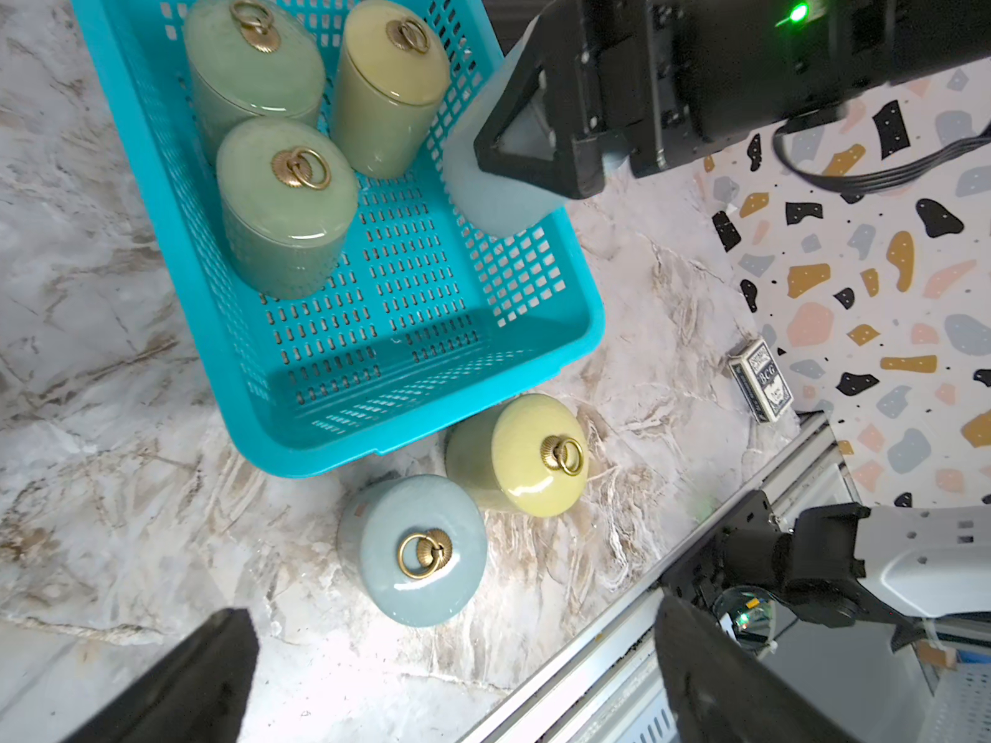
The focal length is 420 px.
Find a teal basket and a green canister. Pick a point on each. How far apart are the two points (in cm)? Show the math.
Teal basket: at (448, 317), depth ≈ 37.5 cm
Green canister: at (257, 66), depth ≈ 24.7 cm
Gap in the image plane ≈ 16.3 cm
Depth gap = 37.5 − 24.7 = 12.8 cm
Distance = √(gap in the image plane² + depth gap²) = √(16.3² + 12.8²) = 20.7 cm
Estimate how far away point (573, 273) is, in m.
0.313
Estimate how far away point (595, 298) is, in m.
0.315
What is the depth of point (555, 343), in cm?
31.4
